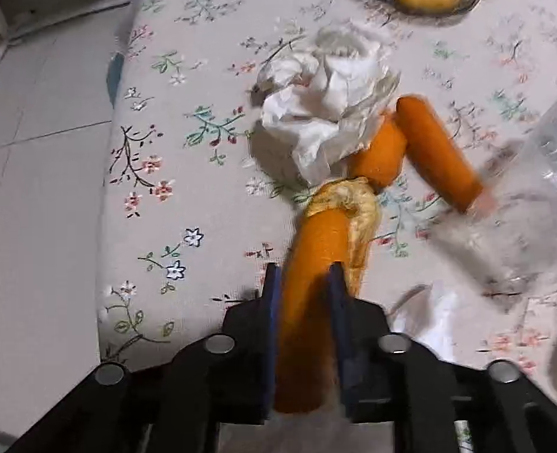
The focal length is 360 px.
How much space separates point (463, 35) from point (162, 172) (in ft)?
0.833

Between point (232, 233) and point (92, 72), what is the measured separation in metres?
0.946

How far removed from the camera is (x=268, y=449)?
12.6 centimetres

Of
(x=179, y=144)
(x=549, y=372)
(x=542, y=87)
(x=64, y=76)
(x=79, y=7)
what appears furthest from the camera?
(x=79, y=7)

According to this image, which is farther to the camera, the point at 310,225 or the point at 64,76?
the point at 64,76

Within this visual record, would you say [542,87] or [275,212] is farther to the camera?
[542,87]

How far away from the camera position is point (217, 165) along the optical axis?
0.184 meters

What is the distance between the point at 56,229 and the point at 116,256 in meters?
0.621

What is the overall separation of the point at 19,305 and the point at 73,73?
2.152 ft

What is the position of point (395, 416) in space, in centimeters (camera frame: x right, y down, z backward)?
(2.5, 4.3, -6.9)

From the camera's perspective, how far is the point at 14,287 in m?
0.596

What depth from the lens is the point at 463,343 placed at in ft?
0.469

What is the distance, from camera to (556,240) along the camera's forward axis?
11.1cm

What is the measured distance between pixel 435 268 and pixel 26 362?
2.350 ft

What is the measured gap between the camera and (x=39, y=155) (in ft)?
2.409

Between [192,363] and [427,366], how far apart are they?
51 mm

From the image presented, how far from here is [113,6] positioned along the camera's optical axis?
0.996m

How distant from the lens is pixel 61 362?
0.543 m

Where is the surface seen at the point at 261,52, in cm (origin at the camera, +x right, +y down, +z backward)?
(-1.3, -11.5, -22.3)

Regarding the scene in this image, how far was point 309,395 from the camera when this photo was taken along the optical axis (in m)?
0.120

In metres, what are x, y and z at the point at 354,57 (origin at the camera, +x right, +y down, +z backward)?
(0.035, -0.079, -0.155)

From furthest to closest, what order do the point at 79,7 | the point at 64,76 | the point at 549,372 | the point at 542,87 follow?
1. the point at 79,7
2. the point at 64,76
3. the point at 542,87
4. the point at 549,372

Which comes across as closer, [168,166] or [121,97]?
[168,166]
